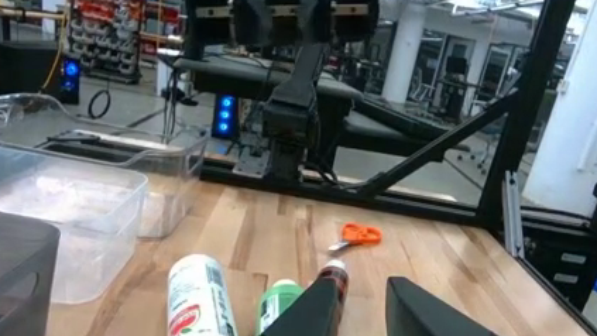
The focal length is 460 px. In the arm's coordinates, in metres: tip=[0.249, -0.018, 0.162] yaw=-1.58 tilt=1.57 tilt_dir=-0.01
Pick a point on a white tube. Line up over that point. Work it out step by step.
White tube: pixel (195, 322)
Spot straight below the gripper: below the image
Error right in the image ≈ -0.074 m
Error up in the image ≈ 0.166 m
Image right, in the arm's axes = (cos(yaw), sin(yaw)) = (cos(-1.58), sin(-1.58)) = (-0.009, -1.000)
Image up, in the arm's axes = (-sin(yaw), cos(yaw)) = (1.000, -0.009)
Move = error right × image right + error up × image up = -0.074 × (-0.009, -1.000) + 0.166 × (1.000, -0.009) = (0.167, 0.073) m
New position = tip + move = (0.249, -0.018) + (0.167, 0.073) = (0.416, 0.055) m
Length of the move = √(0.167² + 0.073²) = 0.182 m
Lined up before the move (within 0.02 m)? 0.182 ≥ 0.02, so no
